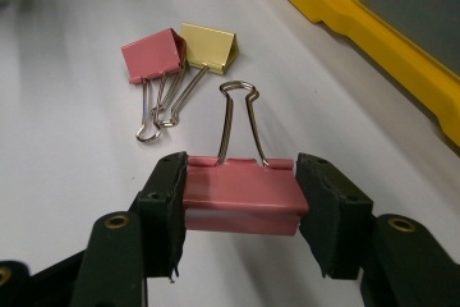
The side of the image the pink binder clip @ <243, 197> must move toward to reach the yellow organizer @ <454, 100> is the right.
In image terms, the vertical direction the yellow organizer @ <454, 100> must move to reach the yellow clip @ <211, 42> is up.
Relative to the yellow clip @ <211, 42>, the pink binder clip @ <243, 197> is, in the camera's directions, 10 mm to the right, 86 mm down and 106 mm back.
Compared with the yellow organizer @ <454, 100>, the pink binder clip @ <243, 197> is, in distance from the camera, closer.
